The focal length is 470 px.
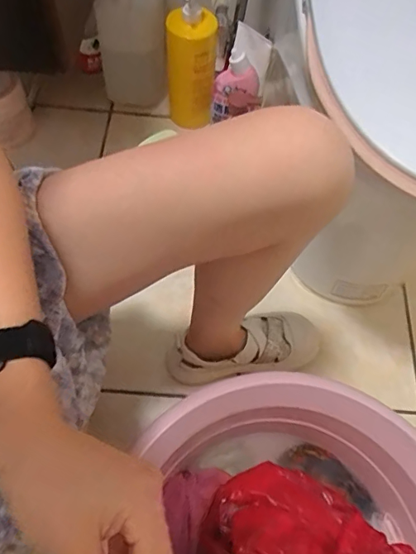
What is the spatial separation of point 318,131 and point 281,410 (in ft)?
1.332

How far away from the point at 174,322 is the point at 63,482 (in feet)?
1.871

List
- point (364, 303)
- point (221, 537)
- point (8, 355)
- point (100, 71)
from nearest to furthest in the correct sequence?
point (8, 355) → point (221, 537) → point (364, 303) → point (100, 71)

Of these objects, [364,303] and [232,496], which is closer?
[232,496]

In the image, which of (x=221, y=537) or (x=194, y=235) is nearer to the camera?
(x=194, y=235)

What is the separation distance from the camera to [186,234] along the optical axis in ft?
1.288

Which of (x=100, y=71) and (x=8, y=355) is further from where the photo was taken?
(x=100, y=71)

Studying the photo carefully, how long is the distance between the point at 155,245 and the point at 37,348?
0.152m

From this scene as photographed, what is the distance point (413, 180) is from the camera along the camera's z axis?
0.448 meters

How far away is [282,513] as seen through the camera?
22.44 inches

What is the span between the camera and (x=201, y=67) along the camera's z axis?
92.7 centimetres

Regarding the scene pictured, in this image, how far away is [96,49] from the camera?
98.6 cm

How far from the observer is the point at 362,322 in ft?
2.782

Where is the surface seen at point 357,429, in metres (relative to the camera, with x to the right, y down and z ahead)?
(0.198, 0.202, 0.619)

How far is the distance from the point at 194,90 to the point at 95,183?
63.8 cm

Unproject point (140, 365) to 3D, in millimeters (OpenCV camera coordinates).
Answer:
(-114, 148, 795)

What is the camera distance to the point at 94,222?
0.400 metres

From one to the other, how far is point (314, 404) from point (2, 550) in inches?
15.65

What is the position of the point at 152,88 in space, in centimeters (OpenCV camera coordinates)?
(-11.6, -39.3, 97.5)

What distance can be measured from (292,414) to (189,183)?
15.61 inches

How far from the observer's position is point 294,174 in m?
0.349

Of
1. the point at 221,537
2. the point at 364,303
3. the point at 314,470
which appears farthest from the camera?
the point at 364,303

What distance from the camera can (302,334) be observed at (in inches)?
30.46
